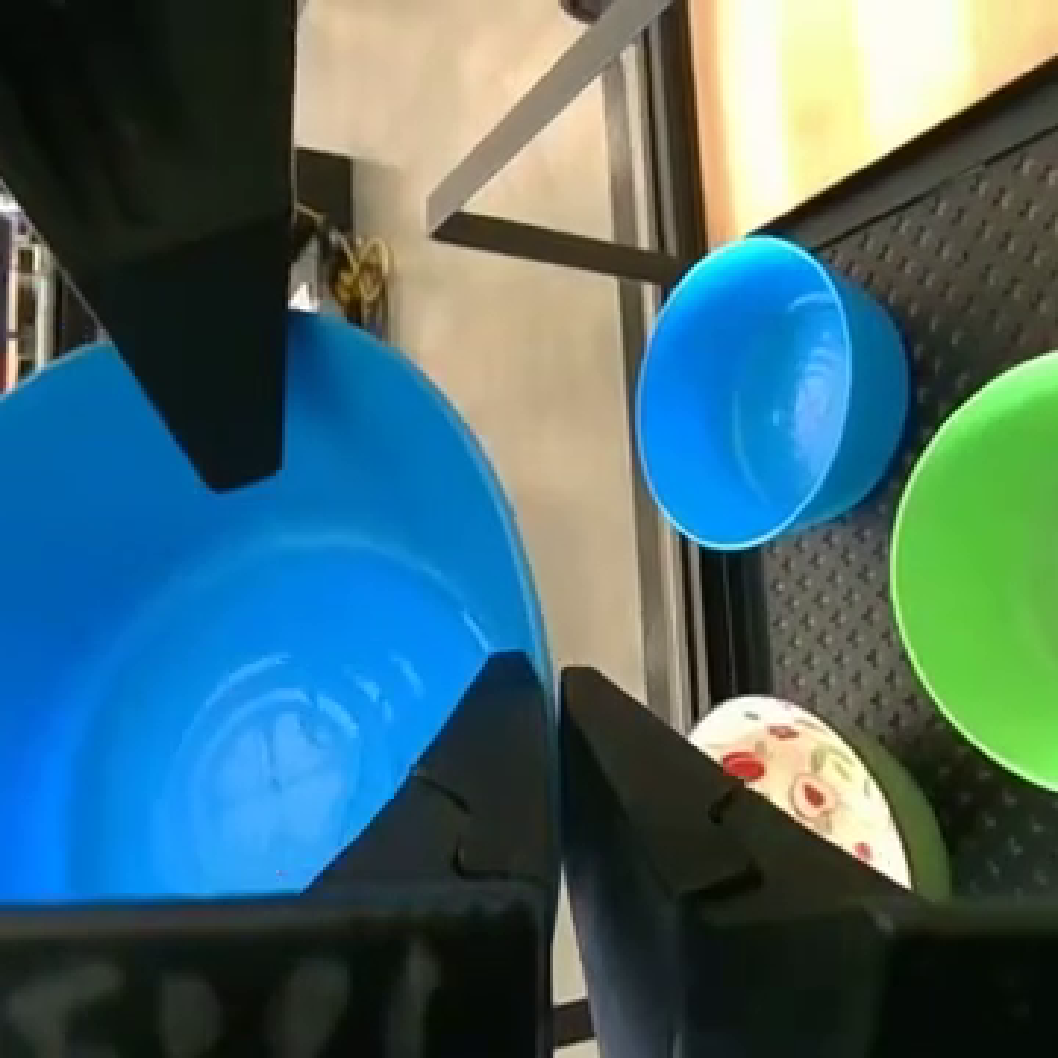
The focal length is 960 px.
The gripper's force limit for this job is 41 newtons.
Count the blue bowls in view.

There are two blue bowls.

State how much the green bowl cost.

Can't tell from the photo.

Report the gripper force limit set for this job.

The gripper force limit is 41 newtons.

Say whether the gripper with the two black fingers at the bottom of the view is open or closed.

Closed, or very nearly so.

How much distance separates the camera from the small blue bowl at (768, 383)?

Approximately 40.9 cm.

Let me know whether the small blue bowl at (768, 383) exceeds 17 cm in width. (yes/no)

No.

